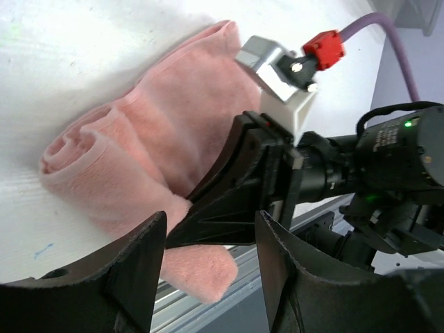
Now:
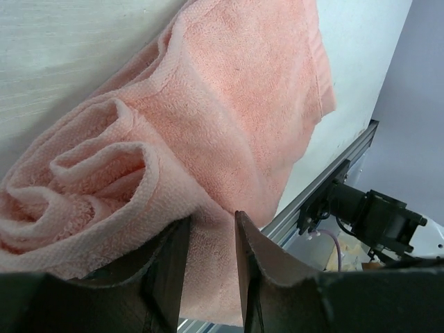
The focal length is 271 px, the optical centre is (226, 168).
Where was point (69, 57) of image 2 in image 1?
[127, 67]
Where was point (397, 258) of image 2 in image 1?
hidden
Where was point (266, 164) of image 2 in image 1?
hidden
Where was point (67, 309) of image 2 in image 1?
on the gripper
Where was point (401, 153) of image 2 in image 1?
hidden
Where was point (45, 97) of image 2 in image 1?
[112, 81]
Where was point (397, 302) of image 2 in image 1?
on the gripper
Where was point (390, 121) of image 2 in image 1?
hidden
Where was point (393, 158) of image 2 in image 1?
hidden
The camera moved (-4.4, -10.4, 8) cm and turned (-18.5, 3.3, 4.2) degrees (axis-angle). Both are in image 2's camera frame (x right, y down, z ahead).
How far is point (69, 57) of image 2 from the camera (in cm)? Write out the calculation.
Same point in image 1: (127, 67)
Lens distortion: small
With the camera's turn undone = (127, 67) rotated by (18.5, -3.3, -4.2) degrees = (74, -45)
Parallax in y = -45 - 57 = -102 px
Pixels from centre = -45 - 168 = -213 px
Depth = (focal length * move down - pixels from centre * move ahead) / parallax = (271 * (-10.4) - (-213) * 8) / (-102) = (-2818.4 - (-1704)) / (-102) = -1114.4 / (-102) = 10.9 cm
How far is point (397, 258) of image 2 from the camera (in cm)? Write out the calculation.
Same point in image 1: hidden, so can't triangulate
Estimated depth ≈ 42.3 cm
